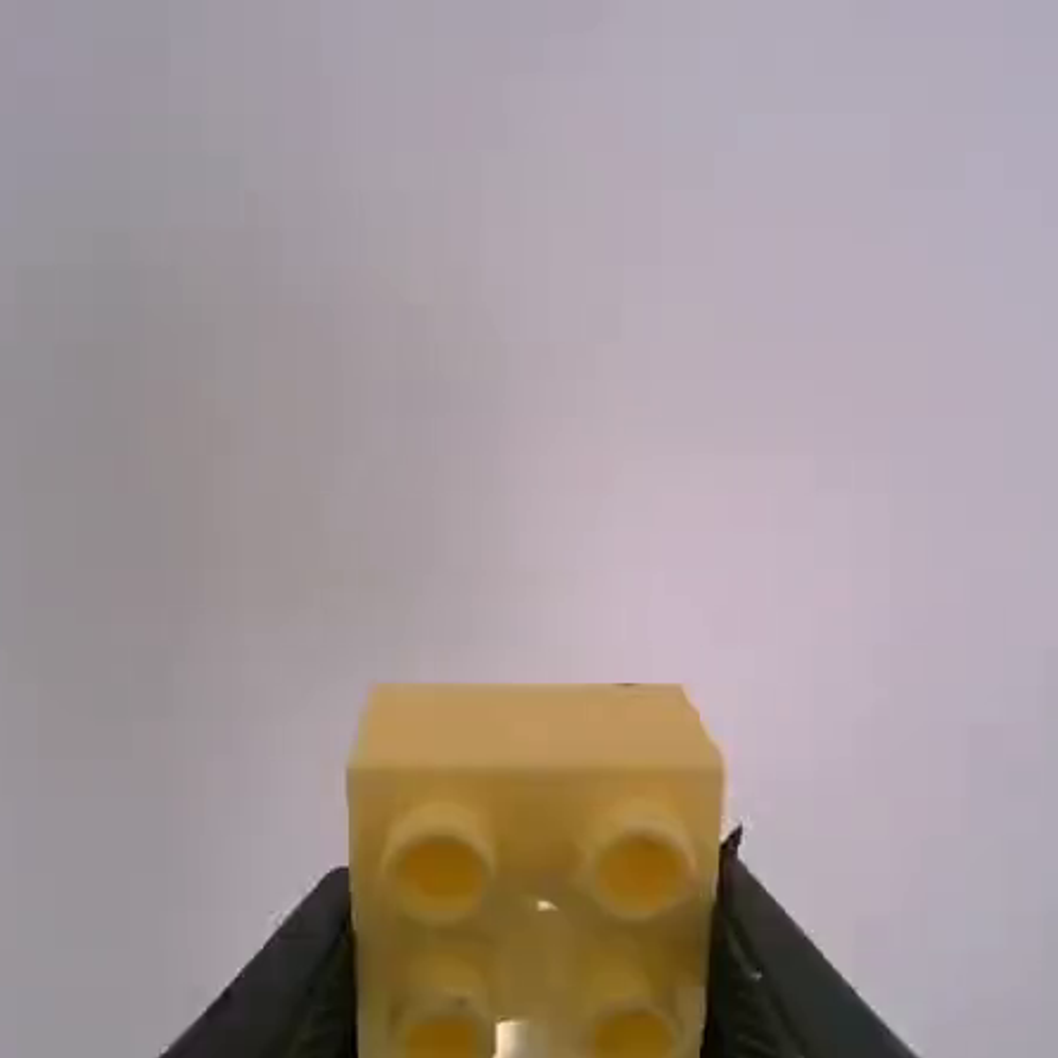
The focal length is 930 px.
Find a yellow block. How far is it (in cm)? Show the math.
Location: (537, 914)
Endpoints: (352, 906), (712, 906)
Apparent size = 712 − 352 = 360 px
Actual size ≈ 3.2 cm
Distance = focal length × actual size ÷ apparent size = 930 × 3.2 ÷ 360 = 8.3 cm
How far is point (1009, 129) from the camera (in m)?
0.222
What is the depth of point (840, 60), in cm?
21.6
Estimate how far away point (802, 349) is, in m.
0.224
